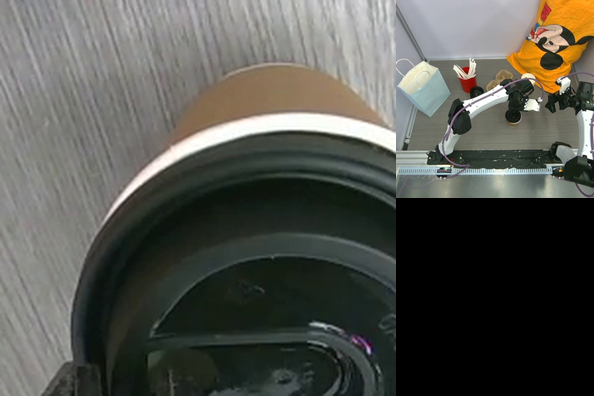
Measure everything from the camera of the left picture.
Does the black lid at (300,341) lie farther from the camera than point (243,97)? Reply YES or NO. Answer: NO
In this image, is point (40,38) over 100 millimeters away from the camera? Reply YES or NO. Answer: YES
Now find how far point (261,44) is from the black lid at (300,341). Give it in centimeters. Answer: Looks like 11.5 centimeters.
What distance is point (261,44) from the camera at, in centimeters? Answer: 23.6 centimeters.
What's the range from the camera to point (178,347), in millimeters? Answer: Maybe 147 millimeters.
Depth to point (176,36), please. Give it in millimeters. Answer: Maybe 236 millimeters.
